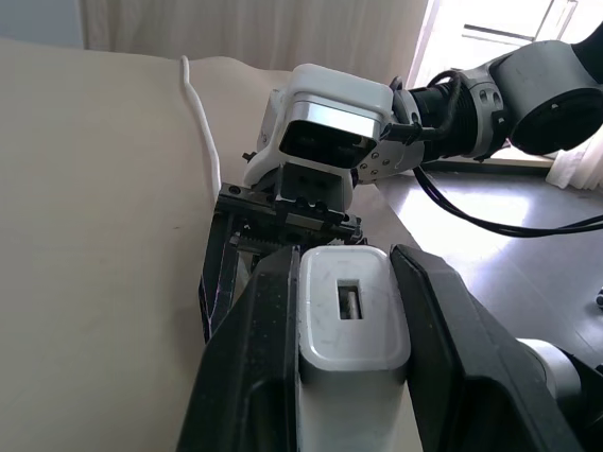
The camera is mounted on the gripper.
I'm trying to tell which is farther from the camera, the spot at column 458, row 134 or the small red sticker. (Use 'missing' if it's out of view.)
missing

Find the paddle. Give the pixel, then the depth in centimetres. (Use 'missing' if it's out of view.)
missing

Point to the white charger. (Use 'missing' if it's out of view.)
column 347, row 329

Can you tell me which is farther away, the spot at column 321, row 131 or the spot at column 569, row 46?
The spot at column 569, row 46.

